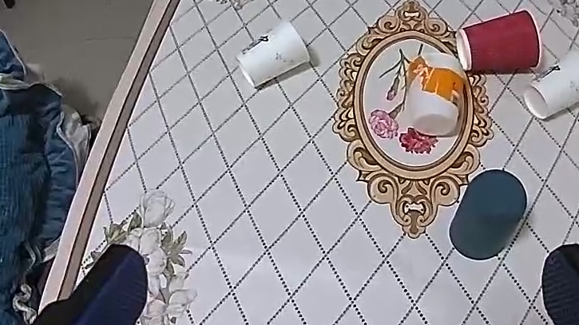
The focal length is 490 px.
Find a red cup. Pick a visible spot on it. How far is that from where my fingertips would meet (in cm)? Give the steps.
Where the fingertips would meet: at (340, 232), depth ≈ 13.1 cm
Red cup: at (501, 41), depth ≈ 65.0 cm
Forward = object depth - fingertip depth = 65.0 - 13.1 = 51.9 cm
Right of the fingertips ≈ 22.1 cm
Down from the fingertips ≈ -12.4 cm
Straight-line distance = sqrt(forward^2 + right^2 + down^2) = sqrt(51.9^2 + 22.1^2 + (-12.4)^2) = 57.8 cm
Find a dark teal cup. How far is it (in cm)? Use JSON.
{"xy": [487, 214], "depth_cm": 46.0}
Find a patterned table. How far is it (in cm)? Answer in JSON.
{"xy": [259, 266], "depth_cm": 53.4}
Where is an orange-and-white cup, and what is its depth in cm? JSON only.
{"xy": [435, 94], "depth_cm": 59.7}
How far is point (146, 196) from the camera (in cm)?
59.2
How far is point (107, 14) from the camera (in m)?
1.94
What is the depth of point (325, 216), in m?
0.57
